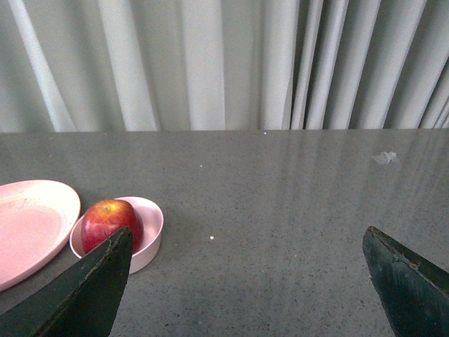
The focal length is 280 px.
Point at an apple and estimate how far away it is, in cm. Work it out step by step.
Location: (109, 222)
Edge pixels: (81, 226), (141, 225)
Apparent size = √((141 - 81)² + (226 - 225)²) = 60 px
True size ≈ 7.3 cm
Depth = focal length · true size / apparent size = 280 · 7.3 / 60 = 34.1 cm
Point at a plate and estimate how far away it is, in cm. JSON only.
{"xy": [31, 227], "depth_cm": 43.1}
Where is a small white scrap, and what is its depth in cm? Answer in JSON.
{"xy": [385, 158], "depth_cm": 60.6}
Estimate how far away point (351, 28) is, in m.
0.575
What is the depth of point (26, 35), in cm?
59.7
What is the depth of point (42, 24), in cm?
58.4
